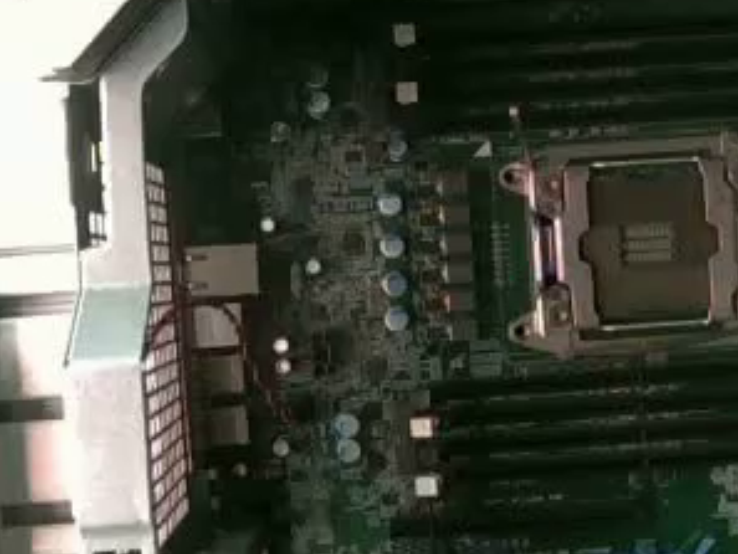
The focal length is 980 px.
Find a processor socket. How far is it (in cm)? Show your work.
Location: (647, 254)
Opposite edges: (636, 141), (652, 347)
Span in the image = √((652 − 636)² + (347 − 141)²) = 207 px
Physical span ≈ 7.5 cm
Distance from the camera = focal length × physical span / span in the image = 980 × 7.5 / 207 = 35.5 cm
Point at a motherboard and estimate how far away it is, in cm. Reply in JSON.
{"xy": [634, 301], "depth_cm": 35.3}
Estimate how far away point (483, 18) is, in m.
0.35
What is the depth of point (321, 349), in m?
0.35
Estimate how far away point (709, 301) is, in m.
0.35
